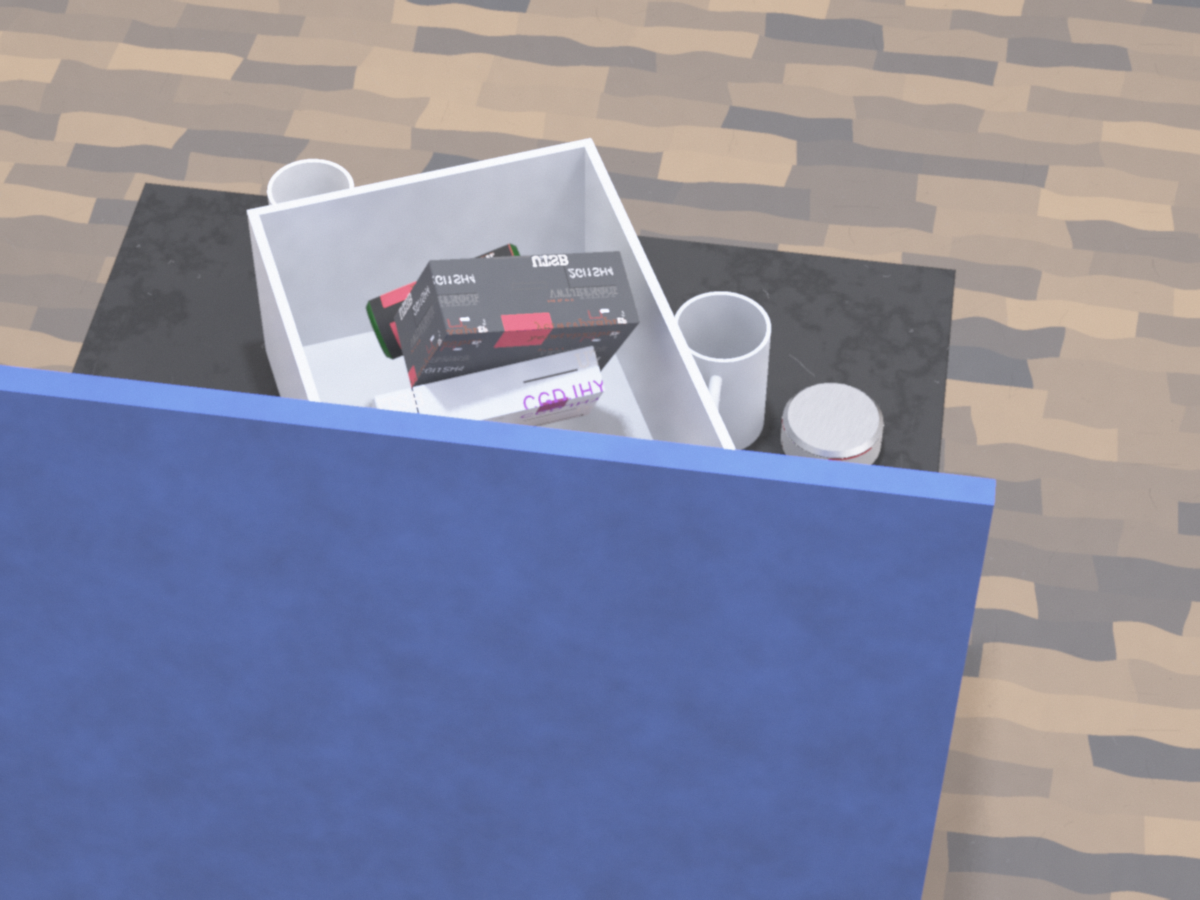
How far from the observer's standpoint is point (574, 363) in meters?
2.069

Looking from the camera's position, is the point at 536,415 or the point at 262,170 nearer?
the point at 536,415

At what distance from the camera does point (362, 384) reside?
2.253 meters

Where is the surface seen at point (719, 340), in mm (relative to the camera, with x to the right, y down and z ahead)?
(102, -94, 2212)

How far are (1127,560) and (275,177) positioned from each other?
1171 mm

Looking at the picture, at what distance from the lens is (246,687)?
1778mm

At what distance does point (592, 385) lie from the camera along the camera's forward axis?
6.783 ft

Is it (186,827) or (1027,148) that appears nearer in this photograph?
(186,827)

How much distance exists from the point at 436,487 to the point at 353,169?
6.108 feet

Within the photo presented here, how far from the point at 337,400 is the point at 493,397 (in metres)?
0.235

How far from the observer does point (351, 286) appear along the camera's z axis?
224.6 cm

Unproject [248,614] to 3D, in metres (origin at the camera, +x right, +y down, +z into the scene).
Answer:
(-0.233, 0.109, 1.713)

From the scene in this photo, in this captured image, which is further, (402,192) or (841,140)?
(841,140)

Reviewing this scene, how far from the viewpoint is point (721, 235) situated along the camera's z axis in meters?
3.313

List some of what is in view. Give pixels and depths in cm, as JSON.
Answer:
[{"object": "can", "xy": [832, 424], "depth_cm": 218.1}]

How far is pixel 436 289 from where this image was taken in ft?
6.559

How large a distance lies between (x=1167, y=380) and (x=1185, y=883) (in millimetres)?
714

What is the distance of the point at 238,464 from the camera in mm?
1597
